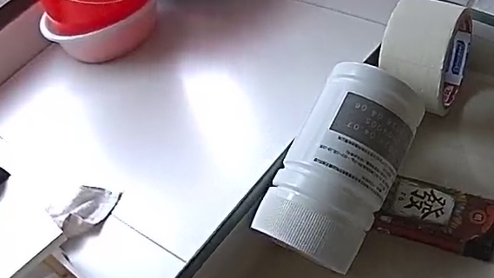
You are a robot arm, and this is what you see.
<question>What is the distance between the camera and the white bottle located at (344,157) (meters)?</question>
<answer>0.174</answer>
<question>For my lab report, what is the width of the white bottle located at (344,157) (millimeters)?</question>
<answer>36</answer>
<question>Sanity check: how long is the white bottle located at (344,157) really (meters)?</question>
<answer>0.068</answer>
